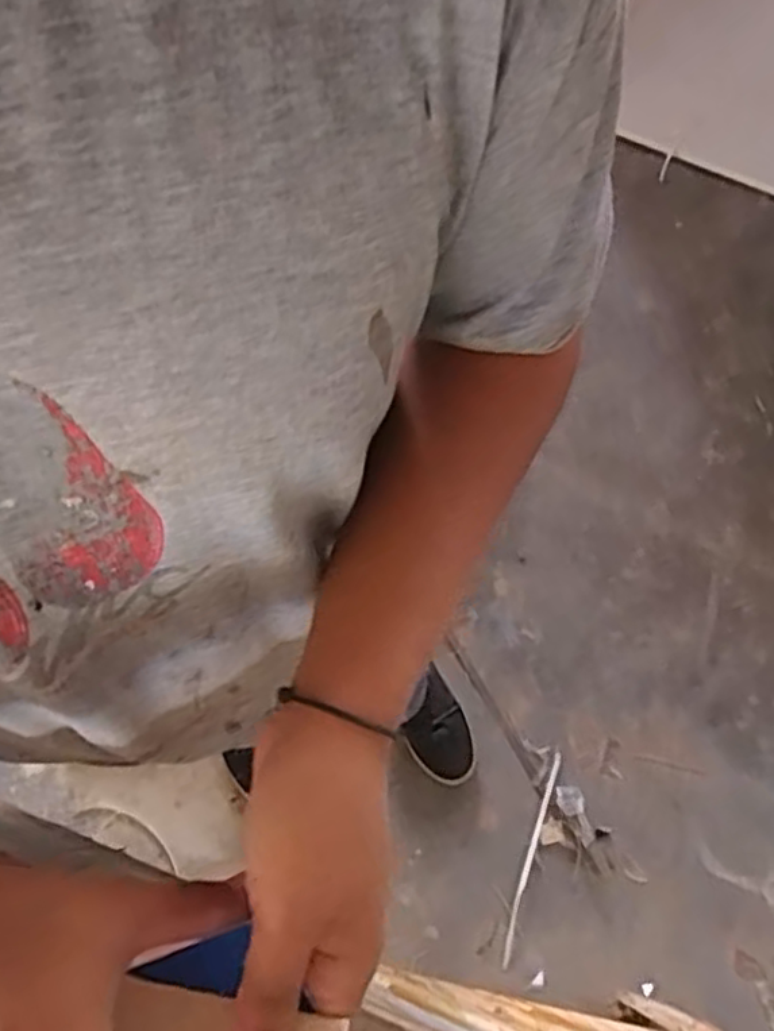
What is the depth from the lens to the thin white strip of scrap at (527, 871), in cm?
129.1
